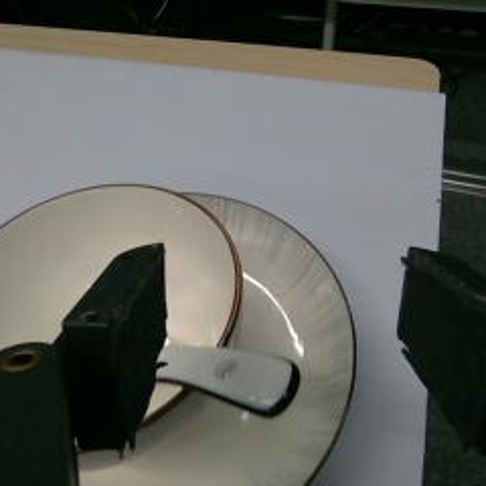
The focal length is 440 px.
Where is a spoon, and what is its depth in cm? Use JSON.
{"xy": [233, 375], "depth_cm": 12.4}
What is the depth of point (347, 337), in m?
0.196
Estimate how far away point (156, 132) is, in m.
0.347
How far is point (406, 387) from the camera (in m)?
0.209
